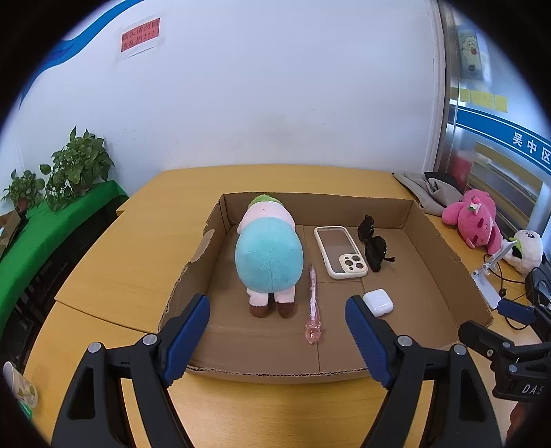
I'd like to know which is nearer the camera: the white earbud case seen at <378, 302> or the phone case seen at <341, 252>.
=> the white earbud case
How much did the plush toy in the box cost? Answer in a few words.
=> Can't tell from the photo.
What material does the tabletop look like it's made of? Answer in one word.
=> Wood
Estimate depth: the shallow cardboard tray seen at <448, 255>.
=> 29.3 cm
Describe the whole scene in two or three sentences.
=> An open cardboard box sits on a light wooden table, holding a plush toy, a phone case, a black item, a pink pen-like stick and a small white case. Black gripper fingers reach in from the bottom and right edges. Around it are a white wall, green plants on the left, and a pink plush toy and a white one on the right.
I'd like to know which is nearer the camera: the pink pen seen at <313, 303> or pixel <293, 157>.
=> the pink pen seen at <313, 303>
